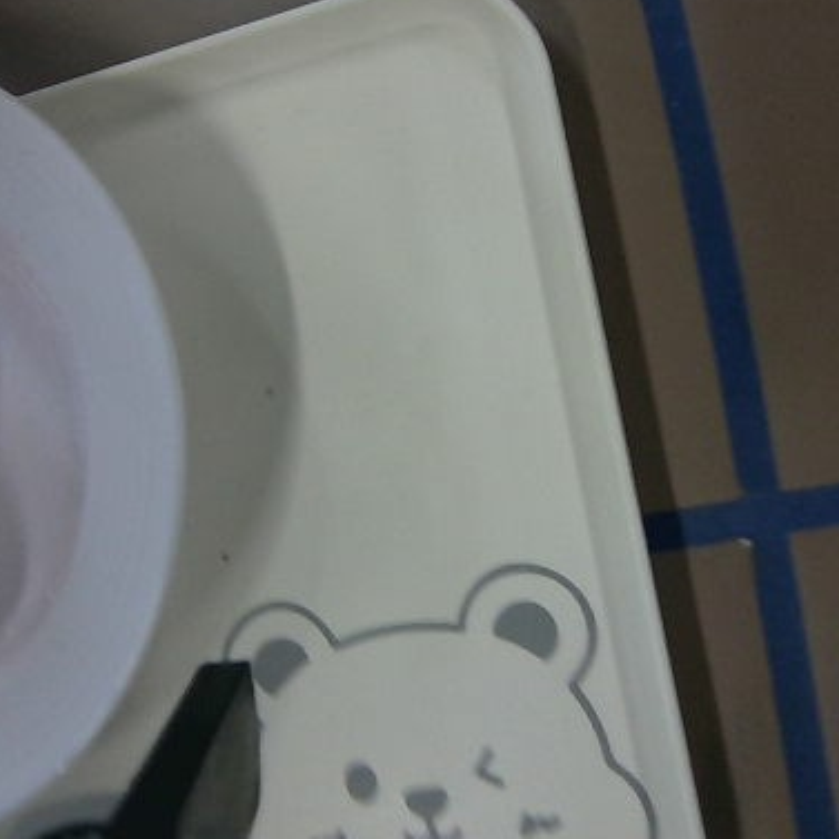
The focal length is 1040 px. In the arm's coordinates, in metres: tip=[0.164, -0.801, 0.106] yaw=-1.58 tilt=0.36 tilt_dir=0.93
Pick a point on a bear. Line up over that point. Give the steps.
Bear: at (450, 728)
Where the gripper would land: (656, 572)
Error right in the picture ≈ -0.056 m
Error up in the picture ≈ -0.042 m
Picture right, in the arm's axes = (cos(yaw), sin(yaw)) = (cos(-1.58), sin(-1.58)) = (-0.009, -1.000)
Picture up, in the arm's axes = (-sin(yaw), cos(yaw)) = (1.000, -0.009)
Move = error right × picture right + error up × picture up = -0.056 × (-0.009, -1.000) + (-0.042) × (1.000, -0.009) = (-0.041, 0.056) m
Target = tip + move = (0.164, -0.801) + (-0.041, 0.056) = (0.123, -0.745) m
Distance to move = √((-0.041)² + 0.056²) = 0.069 m
Already lined up (within 0.02 m)? 0.069 ≥ 0.02, so no
